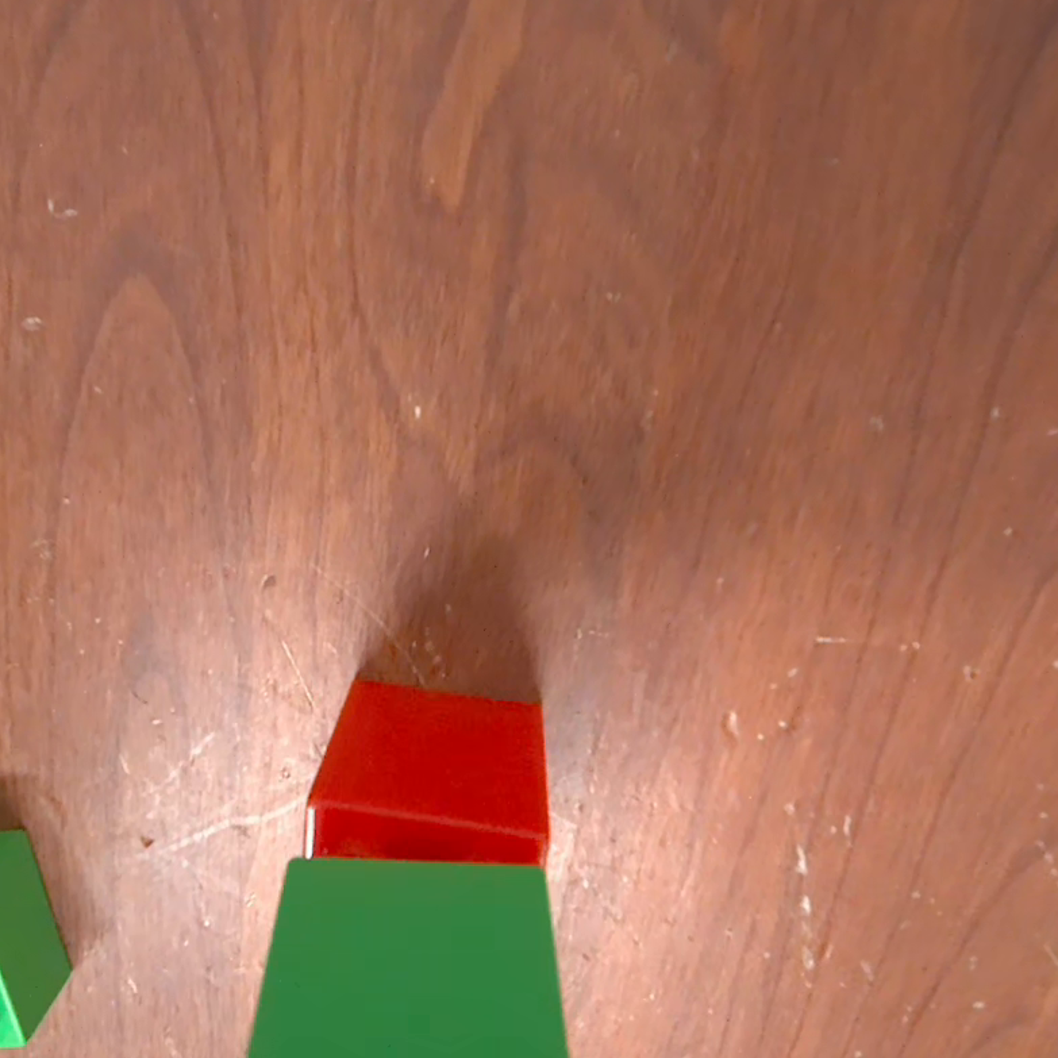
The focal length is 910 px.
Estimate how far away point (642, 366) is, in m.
0.13
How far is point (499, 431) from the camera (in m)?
0.14
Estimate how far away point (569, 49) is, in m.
0.12
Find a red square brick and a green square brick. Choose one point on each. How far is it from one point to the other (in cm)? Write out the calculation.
Red square brick: at (430, 750), depth ~ 13.2 cm
Green square brick: at (410, 1023), depth ~ 9.3 cm
Difference in the image plane ~ 2.3 cm
Depth difference = 13.2 - 9.3 = 3.9 cm
Total distance = sqrt(difference in the image plane**2 + depth difference**2) = sqrt(2.3**2 + 3.9**2) = 4.5 cm
